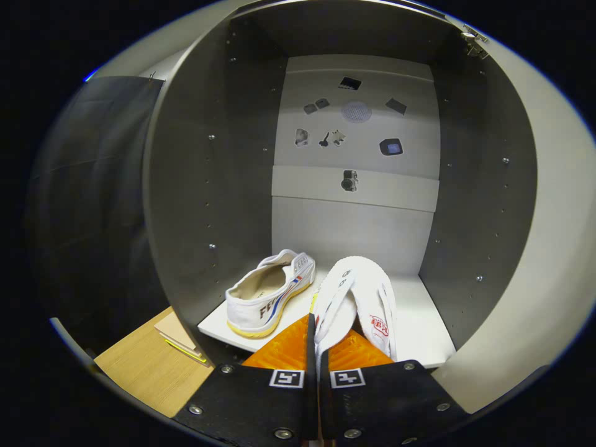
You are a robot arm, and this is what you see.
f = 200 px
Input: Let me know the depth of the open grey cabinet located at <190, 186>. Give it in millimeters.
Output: Depth: 219 millimeters.
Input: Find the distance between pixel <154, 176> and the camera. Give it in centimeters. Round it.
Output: Somewhere near 16 centimeters.
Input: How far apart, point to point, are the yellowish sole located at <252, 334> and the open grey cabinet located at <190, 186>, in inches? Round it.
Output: It comes to 9 inches.
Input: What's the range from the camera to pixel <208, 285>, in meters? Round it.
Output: Around 0.26 meters.
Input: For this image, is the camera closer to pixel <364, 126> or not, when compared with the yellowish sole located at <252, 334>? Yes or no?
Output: no
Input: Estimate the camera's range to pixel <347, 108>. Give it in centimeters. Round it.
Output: Depth: 37 centimeters.
